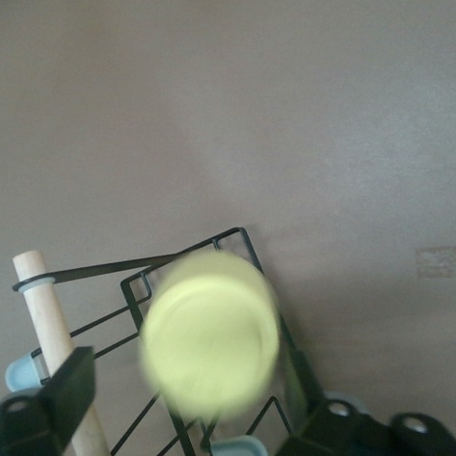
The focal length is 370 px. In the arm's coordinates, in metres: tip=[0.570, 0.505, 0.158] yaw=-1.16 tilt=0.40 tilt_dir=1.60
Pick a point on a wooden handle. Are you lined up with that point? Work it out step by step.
Wooden handle: pixel (46, 315)
Going straight down, the gripper lands at: (192, 361)
Error right in the picture ~ -0.064 m
Error up in the picture ~ 0.020 m
Picture right, in the arm's axes = (cos(yaw), sin(yaw)) = (cos(-1.16), sin(-1.16)) = (0.399, -0.917)
Picture up, in the arm's axes = (-sin(yaw), cos(yaw)) = (0.917, 0.399)
Move = error right * picture right + error up * picture up = -0.064 * (0.399, -0.917) + 0.020 * (0.917, 0.399) = (-0.007, 0.067) m
Goal = tip + move = (0.570, 0.505) + (-0.007, 0.067) = (0.563, 0.572) m
Distance to move = sqrt((-0.007)**2 + 0.067**2) = 0.067 m
Lined up (within 0.02 m)? 0.067 >= 0.02, so no
